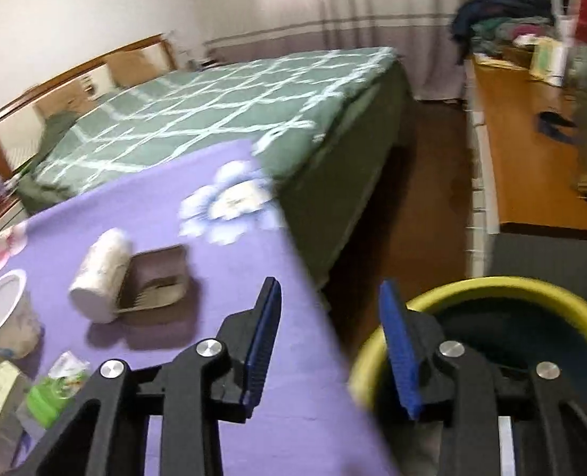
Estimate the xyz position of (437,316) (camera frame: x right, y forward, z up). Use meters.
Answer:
(0.124, 0.263, -0.072)

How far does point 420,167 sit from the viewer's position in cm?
177.1

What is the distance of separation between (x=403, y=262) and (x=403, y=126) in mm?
1186

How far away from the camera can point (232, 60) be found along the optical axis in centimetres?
298.8

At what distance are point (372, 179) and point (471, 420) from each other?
127.9 centimetres

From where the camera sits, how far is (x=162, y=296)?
0.265 meters

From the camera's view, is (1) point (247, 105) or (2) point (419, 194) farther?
(2) point (419, 194)

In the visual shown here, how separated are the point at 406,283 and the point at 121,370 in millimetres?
1206

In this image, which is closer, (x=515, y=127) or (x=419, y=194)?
(x=515, y=127)

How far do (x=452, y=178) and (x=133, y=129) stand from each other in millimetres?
1710

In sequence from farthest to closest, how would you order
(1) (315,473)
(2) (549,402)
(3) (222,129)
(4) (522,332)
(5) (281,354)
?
(3) (222,129), (4) (522,332), (5) (281,354), (1) (315,473), (2) (549,402)

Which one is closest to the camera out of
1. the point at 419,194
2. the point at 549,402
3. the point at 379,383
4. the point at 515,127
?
the point at 549,402

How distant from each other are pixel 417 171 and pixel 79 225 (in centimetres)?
171.7

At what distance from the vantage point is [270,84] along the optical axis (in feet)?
4.809

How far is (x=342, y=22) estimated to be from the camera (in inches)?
92.62

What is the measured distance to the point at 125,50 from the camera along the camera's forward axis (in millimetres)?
2188

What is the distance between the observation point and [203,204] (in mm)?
359

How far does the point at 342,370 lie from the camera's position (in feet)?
0.627

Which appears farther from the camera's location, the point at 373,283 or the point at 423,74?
the point at 423,74

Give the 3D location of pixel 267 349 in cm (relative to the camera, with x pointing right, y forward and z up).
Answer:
(-0.9, 9.7, -3.4)

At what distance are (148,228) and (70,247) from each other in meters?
0.134

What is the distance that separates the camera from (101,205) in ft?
1.321

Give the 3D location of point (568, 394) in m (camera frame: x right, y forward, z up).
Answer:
(0.063, 0.050, -0.040)
